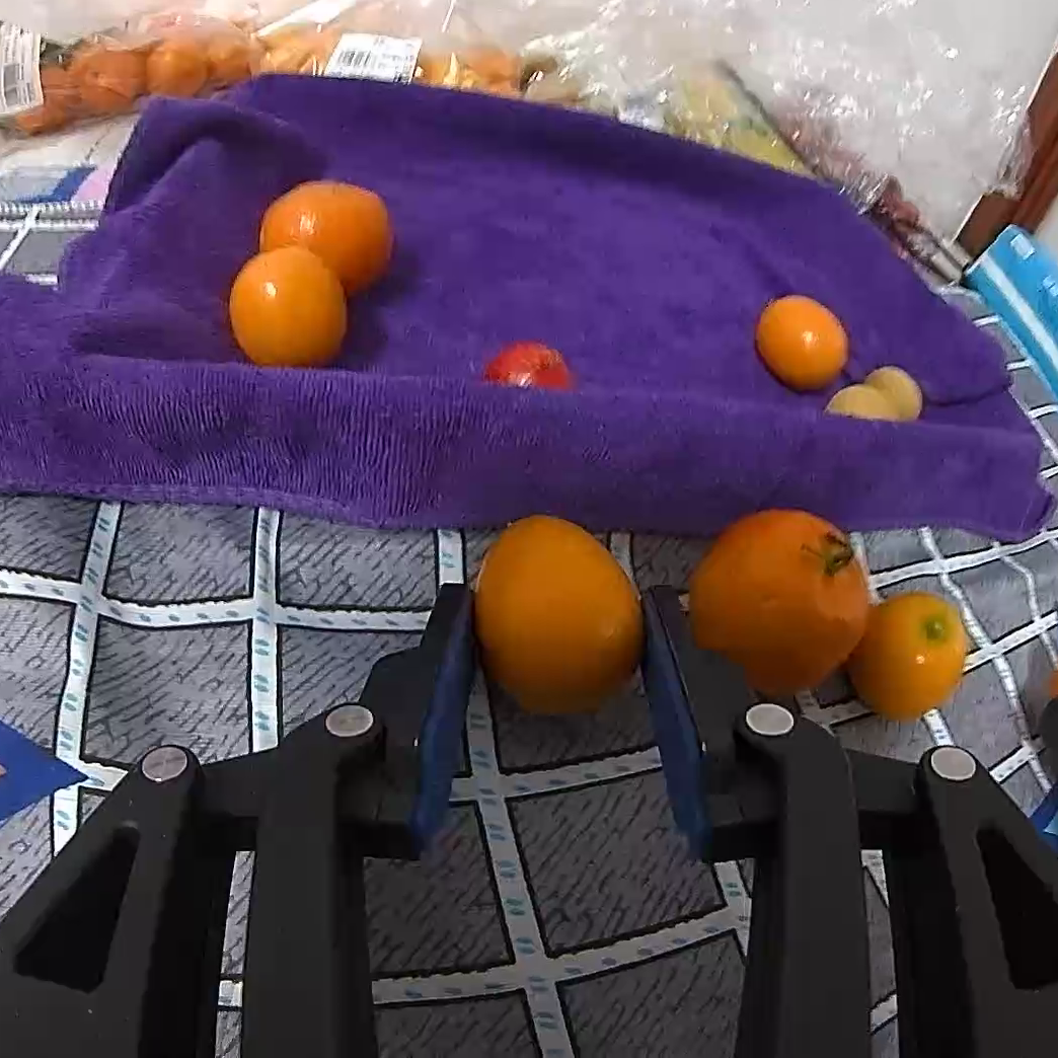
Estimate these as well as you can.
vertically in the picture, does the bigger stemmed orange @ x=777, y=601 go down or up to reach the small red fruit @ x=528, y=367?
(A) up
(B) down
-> A
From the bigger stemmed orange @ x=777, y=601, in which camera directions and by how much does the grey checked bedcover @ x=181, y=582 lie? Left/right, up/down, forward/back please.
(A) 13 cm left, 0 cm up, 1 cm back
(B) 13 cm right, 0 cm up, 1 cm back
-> A
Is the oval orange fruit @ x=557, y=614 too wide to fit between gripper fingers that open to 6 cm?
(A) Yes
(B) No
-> B
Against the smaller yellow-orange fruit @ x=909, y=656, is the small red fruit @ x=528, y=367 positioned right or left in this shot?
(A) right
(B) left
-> B
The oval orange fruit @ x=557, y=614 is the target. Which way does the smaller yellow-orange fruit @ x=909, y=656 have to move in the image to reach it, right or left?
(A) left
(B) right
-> A
